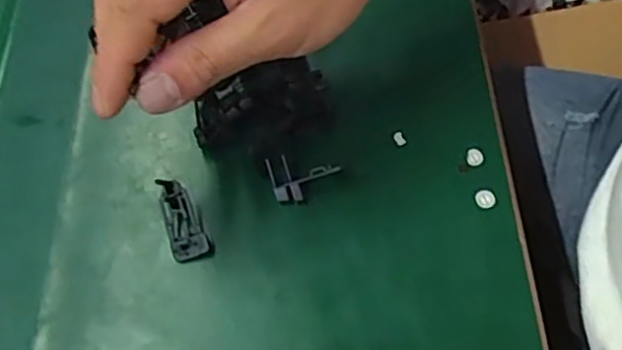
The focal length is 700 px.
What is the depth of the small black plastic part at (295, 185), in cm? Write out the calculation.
Edge pixels: (265, 170), (342, 170)
Physical size ≈ 4.2 cm
Size in pixels = 342 − 265 = 77 px
Depth = focal length × physical size / size in pixels = 700 × 4.2 / 77 = 38.2 cm
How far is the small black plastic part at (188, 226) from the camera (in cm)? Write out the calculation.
Edge pixels: (171, 179), (194, 261)
Physical size ≈ 4.4 cm
Size in pixels = √((194 − 171)² + (261 − 179)²) = 85 px
Depth = focal length × physical size / size in pixels = 700 × 4.4 / 85 = 36.2 cm
